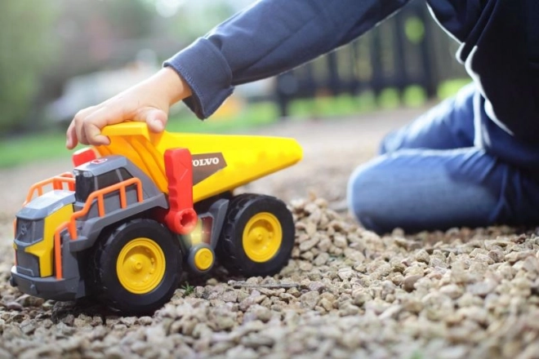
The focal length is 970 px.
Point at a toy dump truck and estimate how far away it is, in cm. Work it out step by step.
Position in the image: (153, 218)
Opposite edges: (15, 250), (300, 157)
Span in the image = √((300 - 15)² + (250 - 157)²) = 300 px
Real span ≈ 25.9 cm
Distance = focal length × real span / span in the image = 970 × 25.9 / 300 = 83.7 cm
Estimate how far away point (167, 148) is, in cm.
84.8
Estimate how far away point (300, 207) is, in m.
1.056
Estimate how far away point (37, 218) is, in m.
0.808
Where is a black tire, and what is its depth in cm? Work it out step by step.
Position in the image: (136, 267)
Opposite edges: (118, 309), (157, 222)
Span in the image = √((157 - 118)² + (309 - 222)²) = 95 px
Real span ≈ 8.1 cm
Distance = focal length × real span / span in the image = 970 × 8.1 / 95 = 82.7 cm
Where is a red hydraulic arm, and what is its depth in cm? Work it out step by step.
Position in the image: (180, 191)
Opposite edges: (177, 148), (182, 233)
Span in the image = √((182 - 177)² + (233 - 148)²) = 85 px
Real span ≈ 7.4 cm
Distance = focal length × real span / span in the image = 970 × 7.4 / 85 = 84.4 cm
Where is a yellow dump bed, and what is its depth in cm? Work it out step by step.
Position in the image: (207, 155)
Opposite edges: (97, 147), (296, 161)
Span in the image = √((296 - 97)² + (161 - 147)²) = 199 px
Real span ≈ 18.1 cm
Distance = focal length × real span / span in the image = 970 × 18.1 / 199 = 88.2 cm
